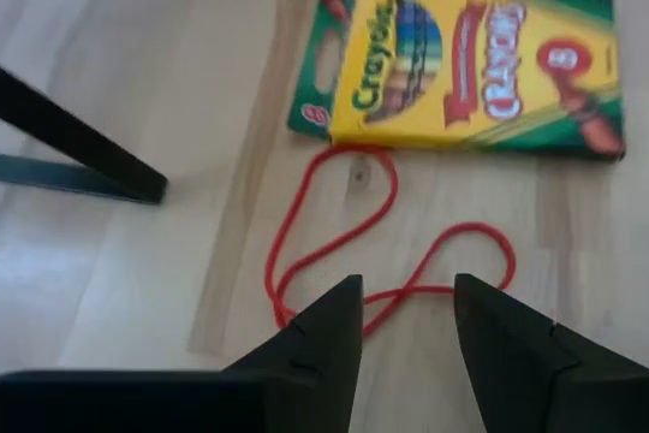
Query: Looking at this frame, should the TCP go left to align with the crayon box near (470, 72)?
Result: No
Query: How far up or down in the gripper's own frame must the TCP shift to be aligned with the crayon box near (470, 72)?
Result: Up by 2.3 inches
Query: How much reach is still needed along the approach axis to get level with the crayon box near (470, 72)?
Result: 2.0 inches
